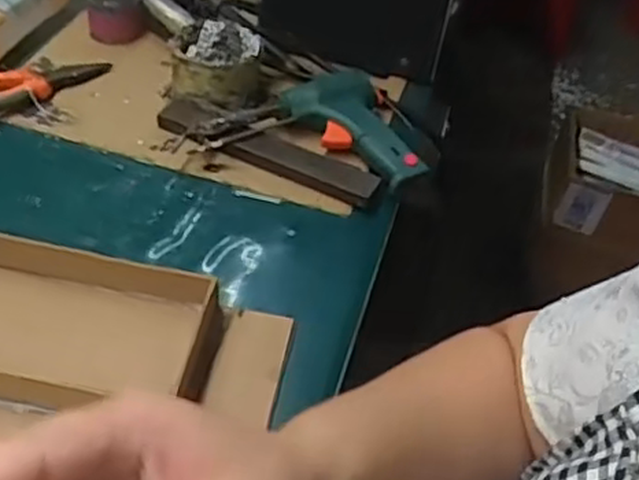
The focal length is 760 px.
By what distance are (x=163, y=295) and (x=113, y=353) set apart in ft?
0.169

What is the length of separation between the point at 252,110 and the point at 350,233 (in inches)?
5.76

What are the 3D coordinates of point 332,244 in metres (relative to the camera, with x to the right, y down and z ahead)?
(0.010, 0.004, 0.608)

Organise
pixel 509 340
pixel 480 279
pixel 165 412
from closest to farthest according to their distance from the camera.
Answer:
pixel 165 412, pixel 509 340, pixel 480 279

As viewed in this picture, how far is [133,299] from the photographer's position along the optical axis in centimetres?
53.6

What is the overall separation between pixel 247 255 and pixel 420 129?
10.02 inches

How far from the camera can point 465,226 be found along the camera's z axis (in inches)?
54.93

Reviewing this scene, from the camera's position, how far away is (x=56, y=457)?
226mm

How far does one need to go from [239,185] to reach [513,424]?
32.5 centimetres

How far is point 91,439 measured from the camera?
23.3cm

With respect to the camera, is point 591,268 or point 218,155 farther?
point 591,268

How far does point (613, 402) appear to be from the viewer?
0.967 ft

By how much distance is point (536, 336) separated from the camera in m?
0.395

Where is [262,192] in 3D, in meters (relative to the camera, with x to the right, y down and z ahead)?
(-0.048, -0.040, 0.634)

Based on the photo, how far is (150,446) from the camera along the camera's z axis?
0.811 feet

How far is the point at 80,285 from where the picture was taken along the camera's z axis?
1.767ft

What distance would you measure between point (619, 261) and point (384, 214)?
1.144m

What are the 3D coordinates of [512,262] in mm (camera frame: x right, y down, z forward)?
(383, 45, 1518)

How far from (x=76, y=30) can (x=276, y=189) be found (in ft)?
0.981

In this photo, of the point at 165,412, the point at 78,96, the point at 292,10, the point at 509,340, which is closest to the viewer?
the point at 165,412

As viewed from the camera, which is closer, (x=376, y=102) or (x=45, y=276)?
(x=45, y=276)

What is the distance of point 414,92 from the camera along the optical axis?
718 mm

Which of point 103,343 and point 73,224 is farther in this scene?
point 73,224
